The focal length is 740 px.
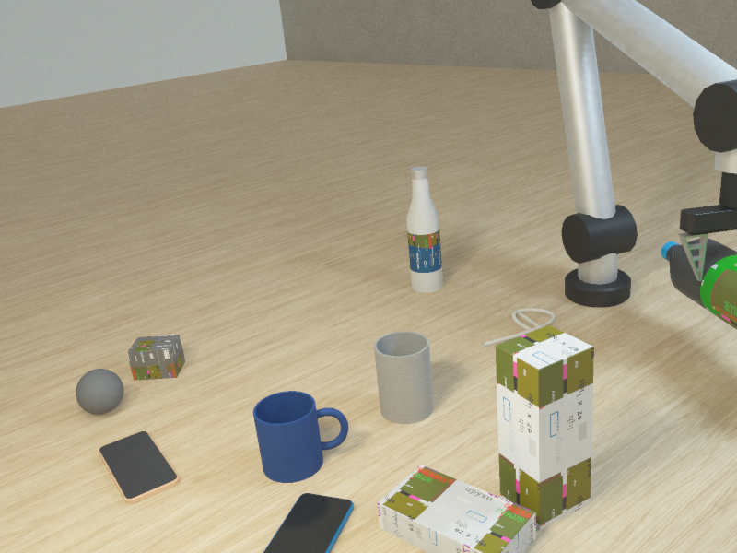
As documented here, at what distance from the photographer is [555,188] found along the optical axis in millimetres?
1931

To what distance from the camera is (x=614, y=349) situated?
112.1 centimetres

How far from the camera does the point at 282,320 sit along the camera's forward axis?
133.2 cm

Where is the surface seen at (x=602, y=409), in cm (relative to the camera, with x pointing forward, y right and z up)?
(97.7, 30.9, -17.6)

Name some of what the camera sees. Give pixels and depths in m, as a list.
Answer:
- bottle [424,236]: 1.343 m
- ball [99,391]: 1.051 m
- box [545,422]: 0.735 m

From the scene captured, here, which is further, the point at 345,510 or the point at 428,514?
the point at 345,510

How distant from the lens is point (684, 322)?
1.182 metres

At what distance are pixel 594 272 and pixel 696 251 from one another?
240mm

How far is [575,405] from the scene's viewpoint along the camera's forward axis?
2.463 feet

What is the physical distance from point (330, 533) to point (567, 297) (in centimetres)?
67.8

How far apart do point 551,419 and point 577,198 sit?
0.599 meters

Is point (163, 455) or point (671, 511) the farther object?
point (163, 455)

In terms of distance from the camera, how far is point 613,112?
2764mm

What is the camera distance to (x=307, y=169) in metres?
2.391

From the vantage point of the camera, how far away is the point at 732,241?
148.0 cm

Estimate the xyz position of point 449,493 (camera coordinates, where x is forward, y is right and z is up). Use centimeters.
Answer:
(79.6, 8.7, -23.4)

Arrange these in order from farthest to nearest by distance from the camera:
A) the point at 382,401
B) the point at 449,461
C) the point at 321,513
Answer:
the point at 382,401, the point at 449,461, the point at 321,513

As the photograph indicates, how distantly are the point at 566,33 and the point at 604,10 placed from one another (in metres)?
0.107
